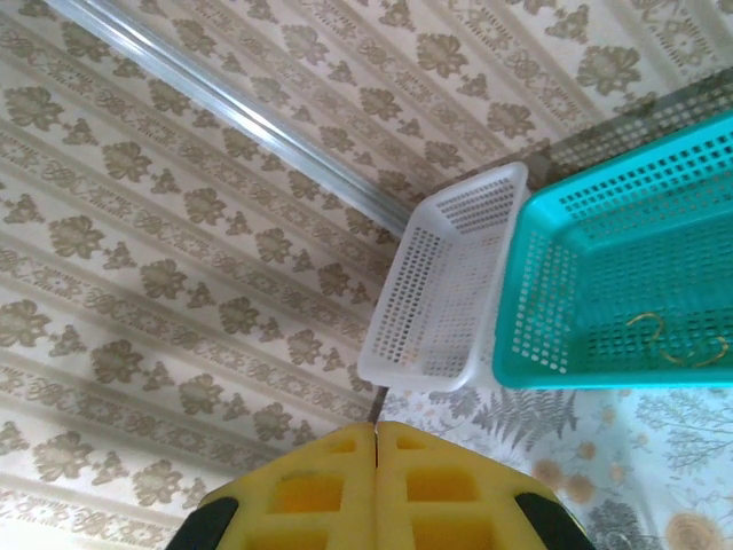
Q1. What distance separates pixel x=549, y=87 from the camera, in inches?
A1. 21.4 in.

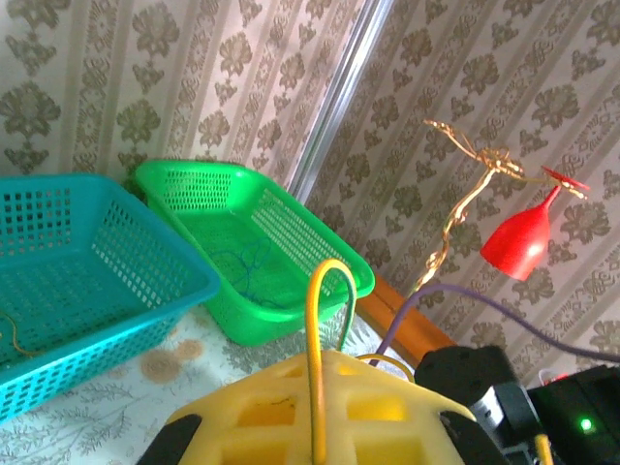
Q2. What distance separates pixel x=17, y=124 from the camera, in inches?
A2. 18.3 in.

